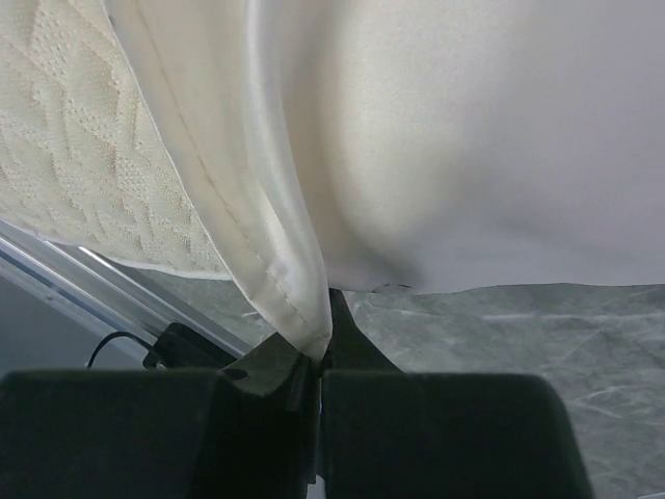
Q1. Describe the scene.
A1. A dark two-jawed gripper pinches the edge of a smooth, pale cloth with a stitched border. A cream quilted surface, like a mattress, is at the upper left, and a mottled grey surface lies below. Metal rails and a small black object with a cable are at the lower left.

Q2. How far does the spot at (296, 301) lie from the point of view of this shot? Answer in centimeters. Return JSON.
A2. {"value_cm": 11.2}

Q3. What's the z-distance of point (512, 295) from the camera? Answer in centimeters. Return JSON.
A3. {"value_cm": 20.5}

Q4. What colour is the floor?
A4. Mottled grey

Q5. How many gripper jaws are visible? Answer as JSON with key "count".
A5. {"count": 2}

